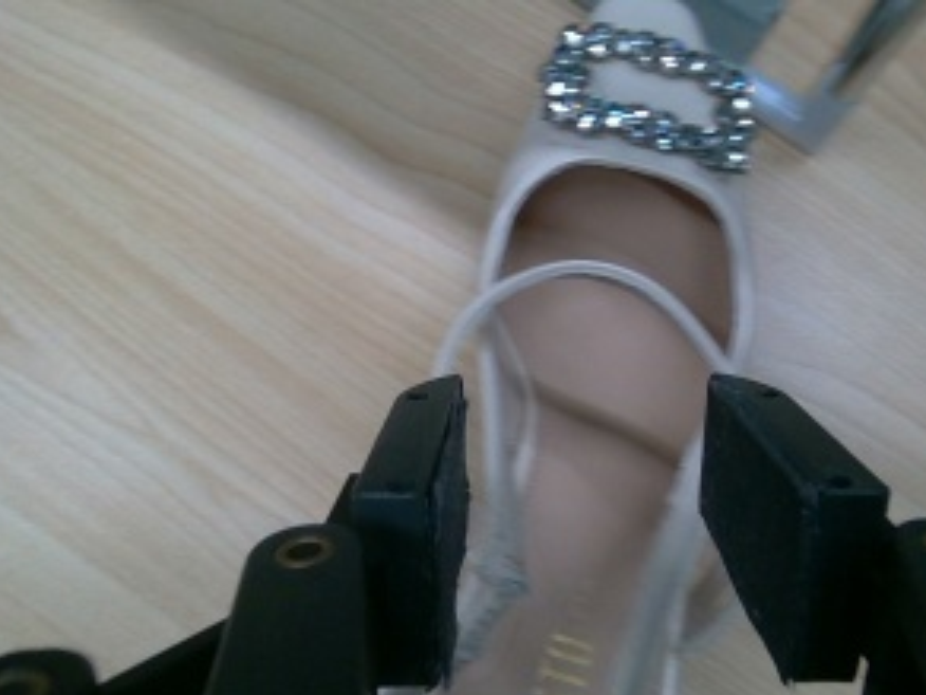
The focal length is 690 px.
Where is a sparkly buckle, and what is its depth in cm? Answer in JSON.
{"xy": [715, 144], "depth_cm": 20.9}
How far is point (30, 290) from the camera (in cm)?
20.2
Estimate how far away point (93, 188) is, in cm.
20.8
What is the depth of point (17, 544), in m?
0.192
